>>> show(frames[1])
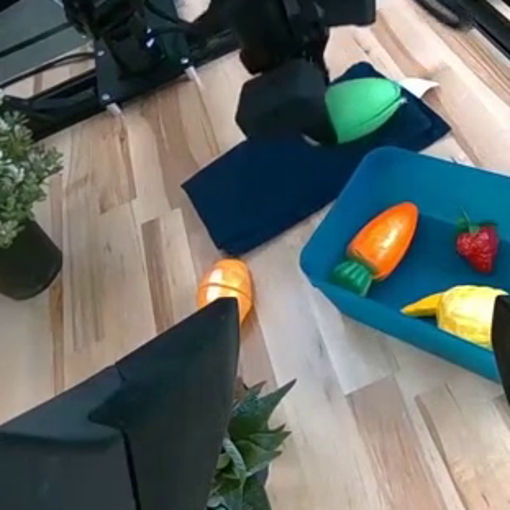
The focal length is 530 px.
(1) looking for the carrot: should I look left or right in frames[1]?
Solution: right
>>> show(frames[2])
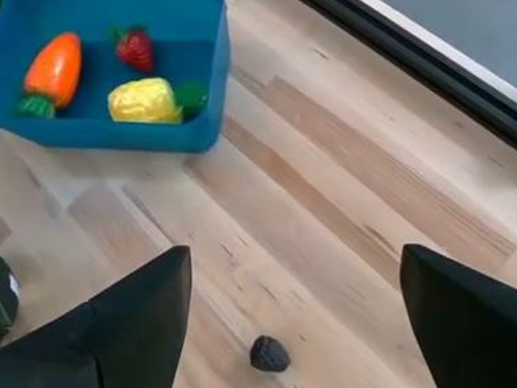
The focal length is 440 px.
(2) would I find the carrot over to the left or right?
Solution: left
